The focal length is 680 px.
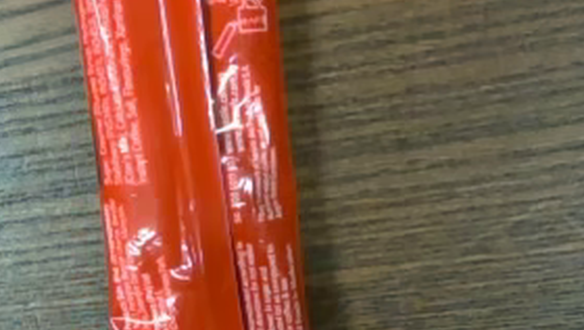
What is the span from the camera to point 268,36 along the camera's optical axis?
0.099 metres

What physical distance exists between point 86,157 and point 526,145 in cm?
7.1

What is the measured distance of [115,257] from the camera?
100 mm

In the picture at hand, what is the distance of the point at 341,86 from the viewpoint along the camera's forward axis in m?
0.109

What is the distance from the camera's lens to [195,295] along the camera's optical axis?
0.099 metres

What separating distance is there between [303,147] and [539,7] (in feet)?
0.140

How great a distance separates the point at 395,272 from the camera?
11.1cm

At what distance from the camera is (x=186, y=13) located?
0.096 m

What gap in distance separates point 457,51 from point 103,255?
6.7 cm

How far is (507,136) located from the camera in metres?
0.108

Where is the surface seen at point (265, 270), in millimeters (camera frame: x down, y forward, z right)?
(16, 100, -4)

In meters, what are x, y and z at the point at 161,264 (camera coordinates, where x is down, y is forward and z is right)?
(0.015, 0.099, -0.019)

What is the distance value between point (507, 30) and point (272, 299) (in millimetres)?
55

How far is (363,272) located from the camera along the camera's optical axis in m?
0.111

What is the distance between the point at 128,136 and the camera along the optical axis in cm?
9.7

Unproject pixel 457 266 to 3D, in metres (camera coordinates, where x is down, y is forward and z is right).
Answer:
(0.016, 0.110, 0.027)

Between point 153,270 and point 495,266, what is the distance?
5.4 cm
